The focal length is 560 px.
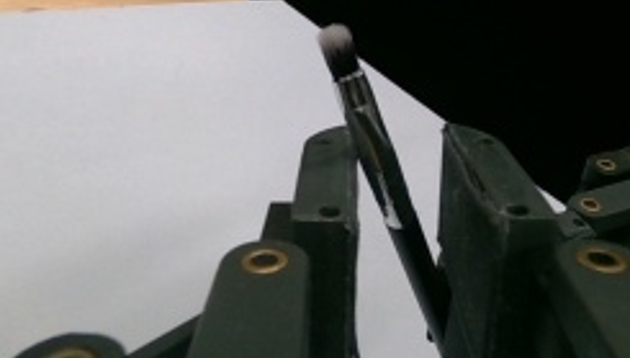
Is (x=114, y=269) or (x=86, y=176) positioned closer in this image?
(x=114, y=269)

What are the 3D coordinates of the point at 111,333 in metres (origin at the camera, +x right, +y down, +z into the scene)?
(-0.088, 0.066, 0.250)

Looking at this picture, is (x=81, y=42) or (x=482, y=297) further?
(x=81, y=42)

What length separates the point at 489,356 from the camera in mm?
92

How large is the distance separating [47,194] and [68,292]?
63 millimetres

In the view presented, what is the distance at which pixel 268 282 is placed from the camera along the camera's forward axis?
0.07 m

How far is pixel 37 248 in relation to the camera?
10.58 inches

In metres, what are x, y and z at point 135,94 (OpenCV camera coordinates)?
(-0.124, -0.059, 0.388)

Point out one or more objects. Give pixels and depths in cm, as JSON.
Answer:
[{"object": "small makeup brush", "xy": [381, 171], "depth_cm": 8.7}]

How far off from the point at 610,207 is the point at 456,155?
0.209 ft

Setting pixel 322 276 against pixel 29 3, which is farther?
pixel 29 3

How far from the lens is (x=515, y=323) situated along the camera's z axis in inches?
3.33

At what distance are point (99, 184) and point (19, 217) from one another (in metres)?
0.05

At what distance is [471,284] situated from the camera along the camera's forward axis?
10.1cm

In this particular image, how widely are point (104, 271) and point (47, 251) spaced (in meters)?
0.03

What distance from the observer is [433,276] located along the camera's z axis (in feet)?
0.36

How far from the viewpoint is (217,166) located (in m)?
0.36

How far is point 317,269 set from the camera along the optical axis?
7.7 centimetres
